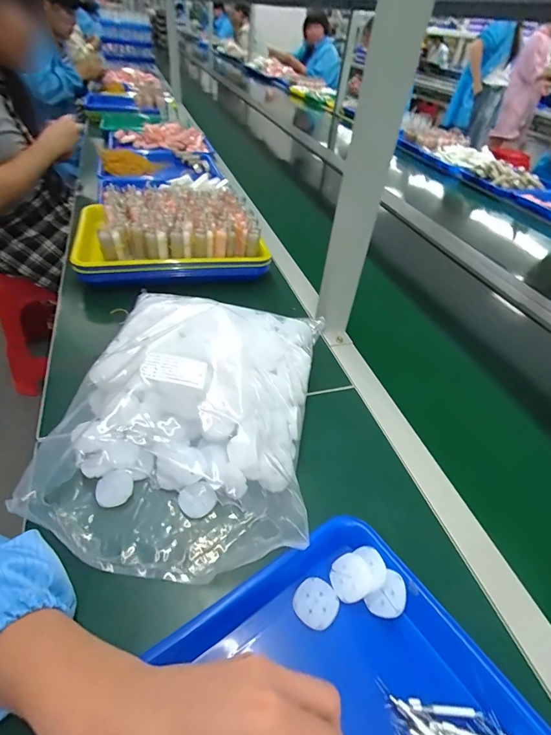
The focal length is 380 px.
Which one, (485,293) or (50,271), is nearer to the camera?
(485,293)

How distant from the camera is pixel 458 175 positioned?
1502 mm

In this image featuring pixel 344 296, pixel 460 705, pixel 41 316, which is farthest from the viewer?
pixel 41 316

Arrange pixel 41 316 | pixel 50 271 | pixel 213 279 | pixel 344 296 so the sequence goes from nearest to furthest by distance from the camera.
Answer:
pixel 344 296
pixel 213 279
pixel 50 271
pixel 41 316

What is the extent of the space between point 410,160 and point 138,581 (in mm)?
1889

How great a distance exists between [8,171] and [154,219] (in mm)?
762

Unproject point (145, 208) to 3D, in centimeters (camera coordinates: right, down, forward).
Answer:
(-25.8, -31.6, 76.5)

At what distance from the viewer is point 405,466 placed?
1.559 ft

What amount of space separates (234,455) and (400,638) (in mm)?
213

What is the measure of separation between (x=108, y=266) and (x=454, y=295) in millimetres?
704

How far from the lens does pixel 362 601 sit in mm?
328

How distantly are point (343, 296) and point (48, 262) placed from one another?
105.3 cm

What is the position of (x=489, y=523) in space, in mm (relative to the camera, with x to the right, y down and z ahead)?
(422, 307, 758)

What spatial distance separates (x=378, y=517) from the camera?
1.469 feet

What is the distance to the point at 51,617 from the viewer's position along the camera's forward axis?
26.7 centimetres

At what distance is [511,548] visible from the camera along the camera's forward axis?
726 mm

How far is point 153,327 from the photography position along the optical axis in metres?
0.470

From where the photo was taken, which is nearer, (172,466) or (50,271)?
(172,466)

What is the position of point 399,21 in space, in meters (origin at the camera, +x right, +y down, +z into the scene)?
(0.119, -0.331, 0.368)

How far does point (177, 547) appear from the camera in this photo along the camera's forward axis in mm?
357

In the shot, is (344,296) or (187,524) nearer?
(187,524)

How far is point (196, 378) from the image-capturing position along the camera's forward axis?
0.387 meters

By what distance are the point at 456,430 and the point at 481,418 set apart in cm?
5.3
